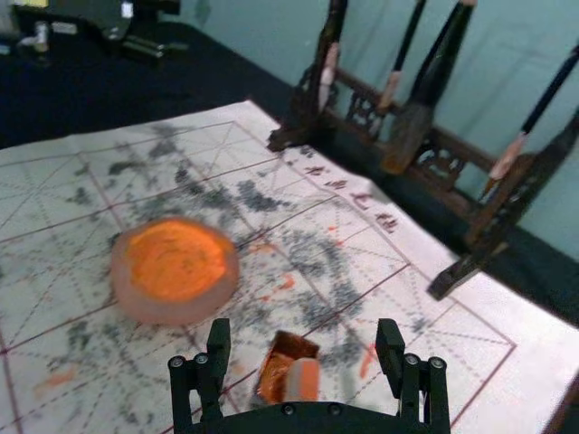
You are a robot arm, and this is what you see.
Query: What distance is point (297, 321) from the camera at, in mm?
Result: 260
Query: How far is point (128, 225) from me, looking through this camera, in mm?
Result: 311
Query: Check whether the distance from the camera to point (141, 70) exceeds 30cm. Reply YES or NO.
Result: YES
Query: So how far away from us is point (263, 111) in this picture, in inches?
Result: 20.1
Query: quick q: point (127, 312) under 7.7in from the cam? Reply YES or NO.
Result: NO
